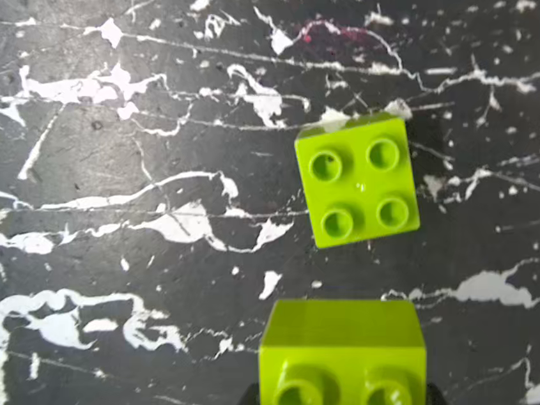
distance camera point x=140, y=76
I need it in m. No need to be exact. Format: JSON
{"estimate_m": 0.14}
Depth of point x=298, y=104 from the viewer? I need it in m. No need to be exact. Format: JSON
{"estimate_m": 0.14}
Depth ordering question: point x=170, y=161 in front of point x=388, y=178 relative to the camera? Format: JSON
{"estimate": false}
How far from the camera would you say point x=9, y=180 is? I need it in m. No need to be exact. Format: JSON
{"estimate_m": 0.16}
